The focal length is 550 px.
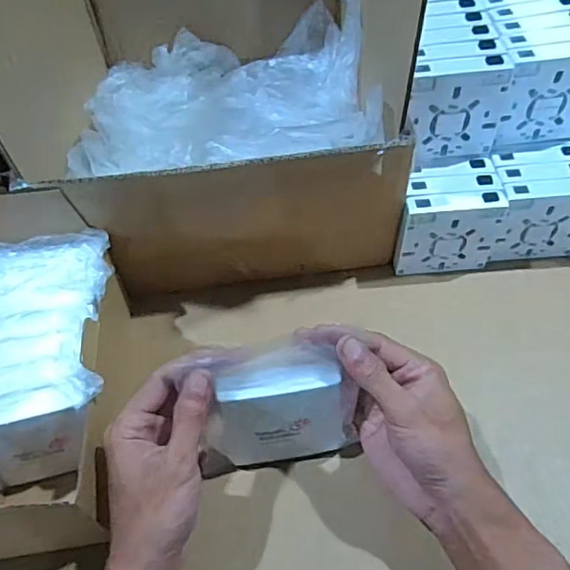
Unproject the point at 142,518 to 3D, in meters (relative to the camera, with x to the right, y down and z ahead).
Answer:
(-0.085, 0.139, 0.329)

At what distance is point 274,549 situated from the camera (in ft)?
1.30

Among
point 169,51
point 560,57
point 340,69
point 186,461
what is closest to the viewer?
point 186,461

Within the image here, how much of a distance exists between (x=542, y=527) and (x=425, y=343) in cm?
16.1

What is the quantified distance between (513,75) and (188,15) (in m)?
0.37

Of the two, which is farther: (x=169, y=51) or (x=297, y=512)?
(x=169, y=51)

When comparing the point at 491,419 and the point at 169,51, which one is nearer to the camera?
the point at 491,419

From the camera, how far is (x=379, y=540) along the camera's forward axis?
1.308ft

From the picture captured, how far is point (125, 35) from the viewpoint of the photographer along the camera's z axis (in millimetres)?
623

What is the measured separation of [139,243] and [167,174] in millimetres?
84

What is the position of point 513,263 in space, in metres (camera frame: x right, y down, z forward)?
(0.222, -0.021, 0.538)

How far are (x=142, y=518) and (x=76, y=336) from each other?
129mm

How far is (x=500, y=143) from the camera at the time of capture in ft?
1.64

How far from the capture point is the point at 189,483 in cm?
33.6

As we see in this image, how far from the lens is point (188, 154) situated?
0.52 metres

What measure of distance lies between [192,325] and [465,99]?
0.30 m

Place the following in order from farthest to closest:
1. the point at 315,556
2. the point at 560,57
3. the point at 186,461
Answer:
1. the point at 560,57
2. the point at 315,556
3. the point at 186,461

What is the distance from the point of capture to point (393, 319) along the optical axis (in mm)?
497

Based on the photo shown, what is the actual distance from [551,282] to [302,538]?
0.33m

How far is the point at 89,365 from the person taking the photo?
37.7 cm

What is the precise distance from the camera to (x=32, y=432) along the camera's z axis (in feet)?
1.22

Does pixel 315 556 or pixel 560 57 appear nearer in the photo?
pixel 315 556

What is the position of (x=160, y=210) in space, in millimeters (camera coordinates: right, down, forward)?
(-100, -60, 446)
